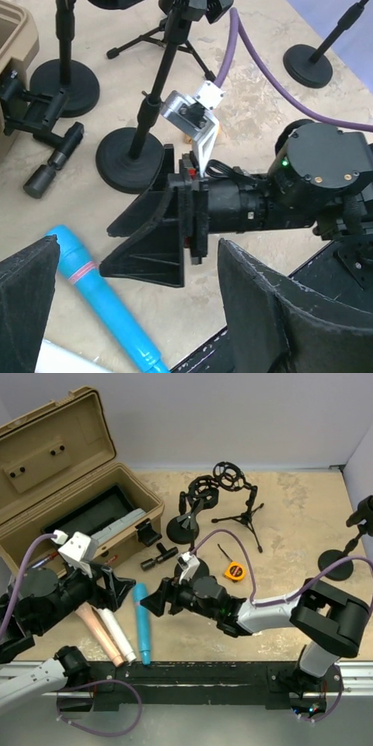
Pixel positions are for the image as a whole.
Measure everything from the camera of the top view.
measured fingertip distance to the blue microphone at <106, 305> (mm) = 278
